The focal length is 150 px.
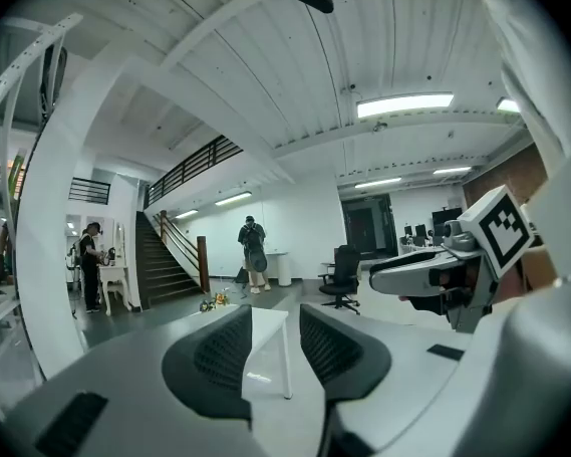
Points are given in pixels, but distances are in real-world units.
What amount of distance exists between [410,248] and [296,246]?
3.293 meters

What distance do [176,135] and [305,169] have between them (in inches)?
185.61

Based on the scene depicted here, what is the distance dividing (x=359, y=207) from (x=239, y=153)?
4488mm

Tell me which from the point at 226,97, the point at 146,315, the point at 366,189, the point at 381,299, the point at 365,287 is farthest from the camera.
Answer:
the point at 366,189

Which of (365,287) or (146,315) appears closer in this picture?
(146,315)

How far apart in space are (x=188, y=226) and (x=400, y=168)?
6.874 m

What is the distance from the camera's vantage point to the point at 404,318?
1574 millimetres

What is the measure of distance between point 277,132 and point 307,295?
123.68 inches

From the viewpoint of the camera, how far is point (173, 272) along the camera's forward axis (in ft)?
9.603

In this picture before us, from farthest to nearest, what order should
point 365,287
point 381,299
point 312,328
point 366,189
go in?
point 366,189, point 365,287, point 381,299, point 312,328

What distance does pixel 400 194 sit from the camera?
4611 millimetres

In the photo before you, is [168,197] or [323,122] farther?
[168,197]

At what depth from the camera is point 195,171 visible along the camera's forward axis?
3.457m

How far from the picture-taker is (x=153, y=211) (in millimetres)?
4219

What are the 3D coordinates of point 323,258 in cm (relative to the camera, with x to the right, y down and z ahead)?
(83.8, 65.8, 325.4)

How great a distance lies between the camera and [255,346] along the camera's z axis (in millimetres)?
547

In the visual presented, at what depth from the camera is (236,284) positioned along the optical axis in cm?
353.4

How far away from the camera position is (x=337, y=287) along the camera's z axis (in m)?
2.277

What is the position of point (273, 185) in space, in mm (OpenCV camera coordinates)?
(-303, -1117, 3824)

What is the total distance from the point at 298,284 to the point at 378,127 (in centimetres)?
310.9

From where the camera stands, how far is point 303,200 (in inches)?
138.63

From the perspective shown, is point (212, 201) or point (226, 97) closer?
point (226, 97)

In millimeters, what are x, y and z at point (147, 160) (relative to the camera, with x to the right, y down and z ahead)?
(-5132, -2613, 4124)
